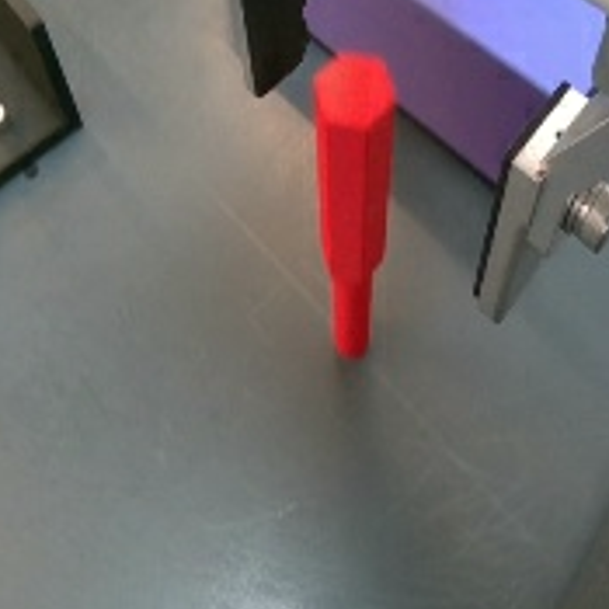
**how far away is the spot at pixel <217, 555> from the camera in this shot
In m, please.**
Roughly 0.195 m.

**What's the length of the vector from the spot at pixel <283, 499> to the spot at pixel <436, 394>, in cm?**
Roughly 6.6 cm.

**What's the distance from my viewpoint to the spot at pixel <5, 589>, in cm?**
Roughly 19.6 cm.

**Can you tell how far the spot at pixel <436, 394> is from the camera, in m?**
Roughly 0.213 m.

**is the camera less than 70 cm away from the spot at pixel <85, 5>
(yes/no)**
Yes.

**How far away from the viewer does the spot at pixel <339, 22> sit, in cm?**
Roughly 28.1 cm.

